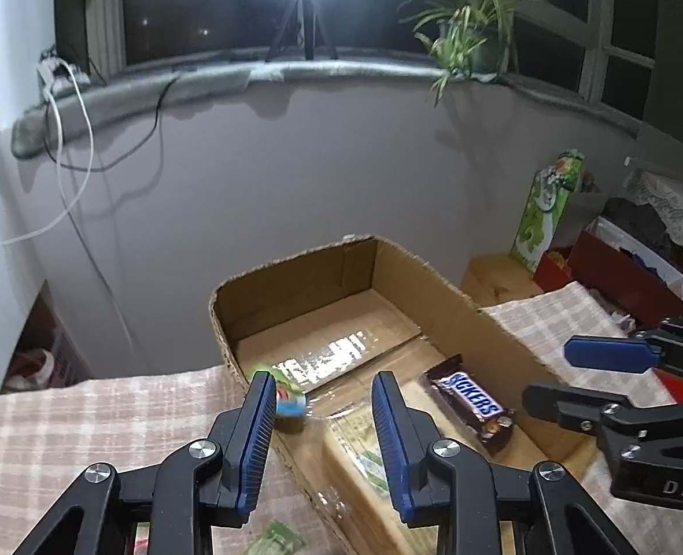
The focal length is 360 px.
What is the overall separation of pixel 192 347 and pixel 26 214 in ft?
1.546

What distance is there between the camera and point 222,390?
0.837 ft

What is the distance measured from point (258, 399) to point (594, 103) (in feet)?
7.359

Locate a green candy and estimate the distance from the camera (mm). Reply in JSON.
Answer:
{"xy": [266, 551], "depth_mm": 159}

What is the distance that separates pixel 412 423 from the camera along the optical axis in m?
0.086

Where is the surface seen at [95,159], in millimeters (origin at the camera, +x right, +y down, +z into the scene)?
(-395, -197, 452)

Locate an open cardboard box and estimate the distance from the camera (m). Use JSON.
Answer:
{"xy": [453, 299], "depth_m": 0.271}

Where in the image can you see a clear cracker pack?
(366,461)

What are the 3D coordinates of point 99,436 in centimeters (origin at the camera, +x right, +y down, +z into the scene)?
(-18.2, 11.9, 20.3)

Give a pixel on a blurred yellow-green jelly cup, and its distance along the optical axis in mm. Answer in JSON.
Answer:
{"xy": [287, 403], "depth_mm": 228}

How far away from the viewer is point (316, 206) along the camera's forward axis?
0.638 metres

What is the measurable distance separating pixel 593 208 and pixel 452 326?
72.6 cm

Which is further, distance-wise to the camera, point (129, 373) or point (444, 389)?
point (129, 373)

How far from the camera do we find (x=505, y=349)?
0.236 m

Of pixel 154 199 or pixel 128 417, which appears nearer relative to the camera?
pixel 128 417

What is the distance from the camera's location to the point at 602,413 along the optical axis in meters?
0.102

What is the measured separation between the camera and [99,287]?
1.926ft

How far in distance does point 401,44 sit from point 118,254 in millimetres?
666

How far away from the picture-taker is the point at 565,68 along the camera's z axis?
53.88 inches

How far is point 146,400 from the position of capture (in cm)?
23.7

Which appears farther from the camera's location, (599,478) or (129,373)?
(129,373)
